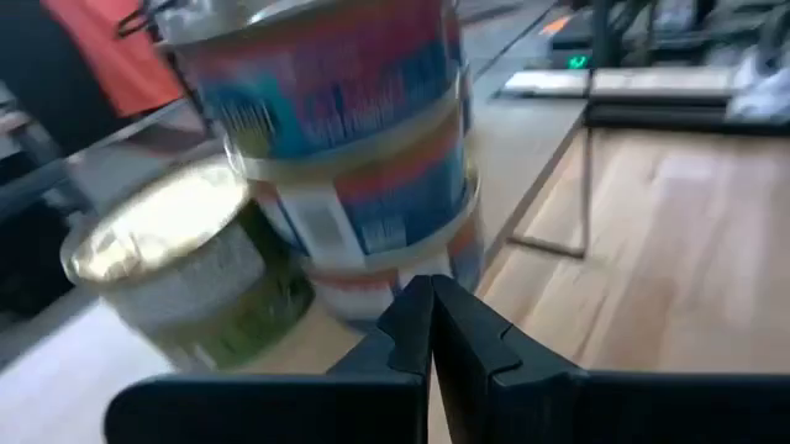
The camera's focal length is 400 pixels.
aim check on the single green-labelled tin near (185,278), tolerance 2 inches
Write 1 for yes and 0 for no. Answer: 0
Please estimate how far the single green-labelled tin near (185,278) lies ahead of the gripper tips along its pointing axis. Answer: about 1.3 inches
